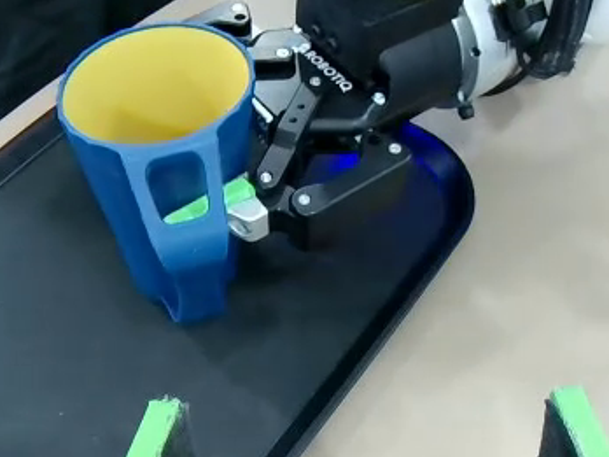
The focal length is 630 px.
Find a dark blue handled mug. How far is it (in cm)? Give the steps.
Pixel: (154, 111)
Edges: (84, 173), (242, 173)
Size in the image = 242 - 84 = 158 px
Actual size ≈ 6.4 cm
Depth = focal length · actual size / size in the image = 630 · 6.4 / 158 = 25.5 cm
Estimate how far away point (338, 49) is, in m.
0.282
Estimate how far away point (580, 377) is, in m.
0.321
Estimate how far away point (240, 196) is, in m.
0.250
